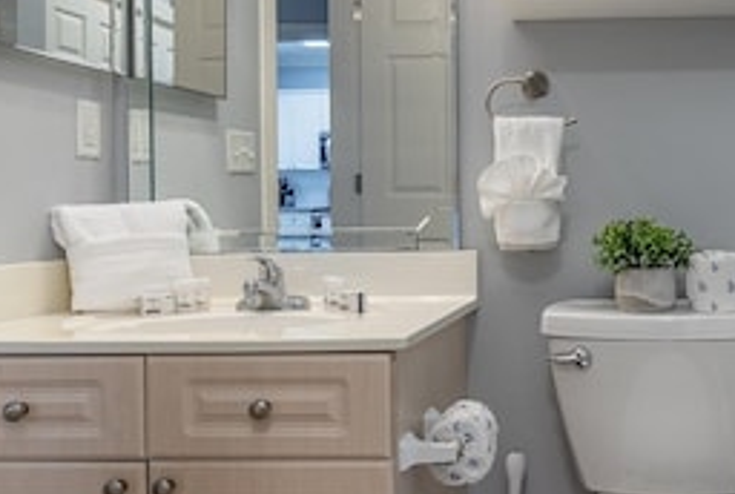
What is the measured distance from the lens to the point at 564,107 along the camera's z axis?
5.74 feet

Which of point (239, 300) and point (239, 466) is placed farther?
point (239, 300)

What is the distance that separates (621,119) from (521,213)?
306 mm

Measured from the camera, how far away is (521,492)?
177 centimetres

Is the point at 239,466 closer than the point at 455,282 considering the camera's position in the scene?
Yes

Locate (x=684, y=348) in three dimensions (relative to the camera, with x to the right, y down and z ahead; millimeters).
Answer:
(584, 192, 1474)

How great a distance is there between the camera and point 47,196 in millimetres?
1812

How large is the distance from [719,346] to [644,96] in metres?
0.56

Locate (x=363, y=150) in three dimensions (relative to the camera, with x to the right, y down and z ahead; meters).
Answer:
(0.00, -0.21, 1.88)

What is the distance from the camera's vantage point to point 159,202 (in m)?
1.95

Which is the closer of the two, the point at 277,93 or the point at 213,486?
the point at 213,486

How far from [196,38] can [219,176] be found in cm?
31

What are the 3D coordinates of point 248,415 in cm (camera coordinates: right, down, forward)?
(-16, 24, 132)

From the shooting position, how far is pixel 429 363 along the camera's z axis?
149 cm

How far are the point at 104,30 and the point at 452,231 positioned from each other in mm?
827

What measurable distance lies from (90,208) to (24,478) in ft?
1.89

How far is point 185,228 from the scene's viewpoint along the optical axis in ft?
6.27

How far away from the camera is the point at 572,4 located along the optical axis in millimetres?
1623

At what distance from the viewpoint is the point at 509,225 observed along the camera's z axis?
1697 mm

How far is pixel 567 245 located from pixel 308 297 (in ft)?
1.84

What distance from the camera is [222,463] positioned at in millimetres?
1330
